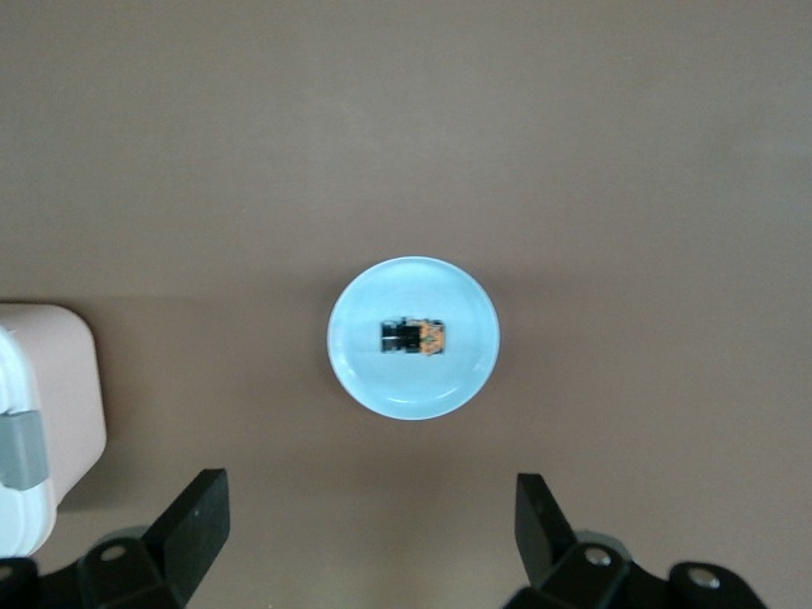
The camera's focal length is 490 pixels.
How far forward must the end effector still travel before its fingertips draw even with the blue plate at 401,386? 39.1 cm
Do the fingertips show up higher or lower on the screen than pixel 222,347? lower
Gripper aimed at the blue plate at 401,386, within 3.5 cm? no
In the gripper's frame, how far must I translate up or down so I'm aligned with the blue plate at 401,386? 7.7 cm down
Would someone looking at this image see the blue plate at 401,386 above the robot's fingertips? yes
